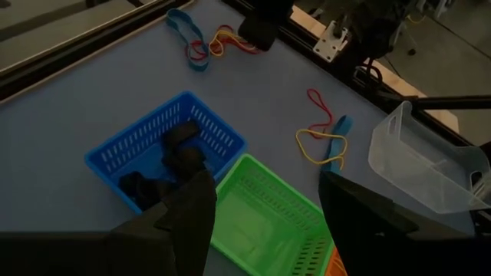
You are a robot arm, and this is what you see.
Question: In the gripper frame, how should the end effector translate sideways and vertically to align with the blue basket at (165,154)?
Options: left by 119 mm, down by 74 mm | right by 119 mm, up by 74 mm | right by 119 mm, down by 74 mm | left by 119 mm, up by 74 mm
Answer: left by 119 mm, down by 74 mm

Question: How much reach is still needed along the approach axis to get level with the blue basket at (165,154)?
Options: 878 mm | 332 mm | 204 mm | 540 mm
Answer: 204 mm

